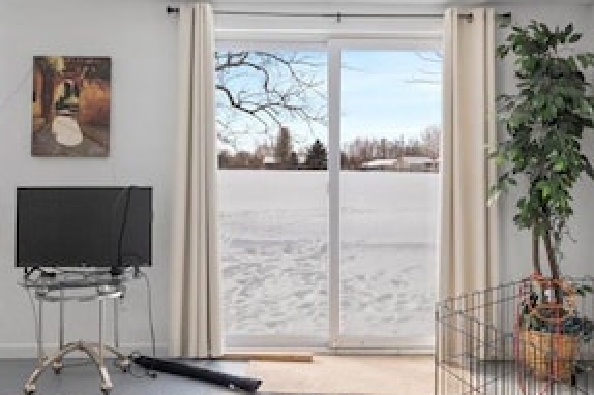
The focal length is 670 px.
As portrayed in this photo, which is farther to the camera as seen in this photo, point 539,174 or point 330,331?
point 330,331

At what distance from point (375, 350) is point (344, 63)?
1912 millimetres

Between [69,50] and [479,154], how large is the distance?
268 cm

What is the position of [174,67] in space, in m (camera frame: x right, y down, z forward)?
(-0.78, -0.84, 4.29)

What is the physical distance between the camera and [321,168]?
443 centimetres

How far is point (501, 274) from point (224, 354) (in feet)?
6.04

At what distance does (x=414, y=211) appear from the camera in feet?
14.4

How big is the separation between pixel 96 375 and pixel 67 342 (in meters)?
0.50

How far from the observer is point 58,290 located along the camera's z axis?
388cm

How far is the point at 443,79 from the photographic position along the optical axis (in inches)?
163

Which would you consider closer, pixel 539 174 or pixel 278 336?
pixel 539 174

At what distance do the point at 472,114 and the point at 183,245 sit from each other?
198cm

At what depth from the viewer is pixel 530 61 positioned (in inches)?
144

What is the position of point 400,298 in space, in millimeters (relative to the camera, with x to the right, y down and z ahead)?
(688, 664, 4410)

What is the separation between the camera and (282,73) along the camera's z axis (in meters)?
4.44

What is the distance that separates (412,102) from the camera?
439 centimetres

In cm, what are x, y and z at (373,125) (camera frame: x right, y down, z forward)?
(51, -48, 441)

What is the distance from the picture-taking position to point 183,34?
163 inches

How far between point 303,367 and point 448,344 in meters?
0.92

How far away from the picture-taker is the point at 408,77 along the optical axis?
4.39m
